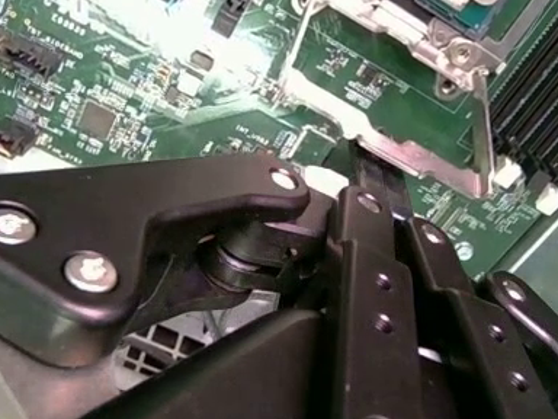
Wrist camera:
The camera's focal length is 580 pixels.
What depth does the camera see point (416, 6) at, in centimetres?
Around 17.8 centimetres.
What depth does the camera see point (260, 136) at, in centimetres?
Around 20.8 centimetres.
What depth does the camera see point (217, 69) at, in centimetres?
Around 19.6 centimetres.
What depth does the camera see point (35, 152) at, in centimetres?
Around 23.2 centimetres.
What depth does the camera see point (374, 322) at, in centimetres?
Around 8.3 centimetres.
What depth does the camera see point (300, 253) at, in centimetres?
Around 11.6 centimetres.
